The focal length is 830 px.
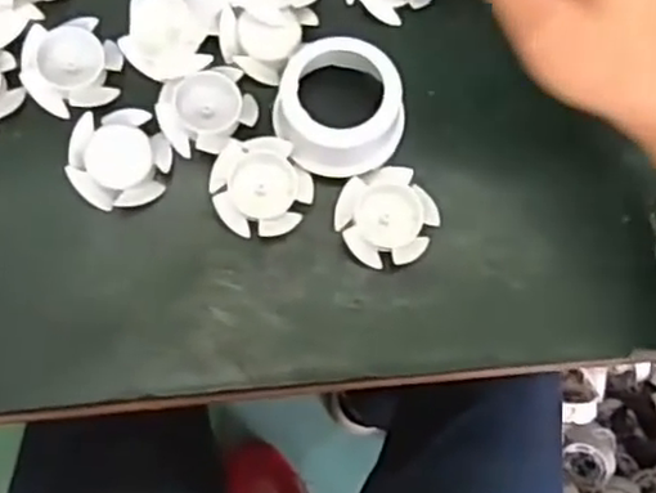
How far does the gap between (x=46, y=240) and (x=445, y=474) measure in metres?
0.324

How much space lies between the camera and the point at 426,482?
557mm

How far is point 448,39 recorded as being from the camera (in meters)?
0.374

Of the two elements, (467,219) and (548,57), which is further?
(467,219)

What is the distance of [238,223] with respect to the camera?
13.53 inches

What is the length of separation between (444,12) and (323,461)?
0.765 meters

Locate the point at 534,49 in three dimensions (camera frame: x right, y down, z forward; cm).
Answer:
(7.3, -7.0, 29.8)

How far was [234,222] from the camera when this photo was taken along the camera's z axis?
34.3 cm

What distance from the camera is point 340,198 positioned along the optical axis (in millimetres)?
348

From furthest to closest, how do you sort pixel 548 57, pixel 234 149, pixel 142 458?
pixel 142 458, pixel 234 149, pixel 548 57

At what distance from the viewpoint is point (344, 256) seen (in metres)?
0.351

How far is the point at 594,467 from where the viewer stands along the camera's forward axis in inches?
35.80

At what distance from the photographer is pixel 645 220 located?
1.220 ft

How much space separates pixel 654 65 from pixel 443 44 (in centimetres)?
10.5

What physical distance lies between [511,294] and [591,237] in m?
0.045

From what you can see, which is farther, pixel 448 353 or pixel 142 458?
pixel 142 458

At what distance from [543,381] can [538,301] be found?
0.243 metres

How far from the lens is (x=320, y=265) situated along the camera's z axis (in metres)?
0.350

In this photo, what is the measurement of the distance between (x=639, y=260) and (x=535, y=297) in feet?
0.161

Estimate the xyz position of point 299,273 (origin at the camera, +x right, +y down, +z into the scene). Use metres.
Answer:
(-0.012, 0.011, 0.350)

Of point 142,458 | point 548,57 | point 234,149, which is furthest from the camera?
point 142,458

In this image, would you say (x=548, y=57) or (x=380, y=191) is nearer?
(x=548, y=57)

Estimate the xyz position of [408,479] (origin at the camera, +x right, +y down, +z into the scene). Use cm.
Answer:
(5.5, 15.8, 56.7)
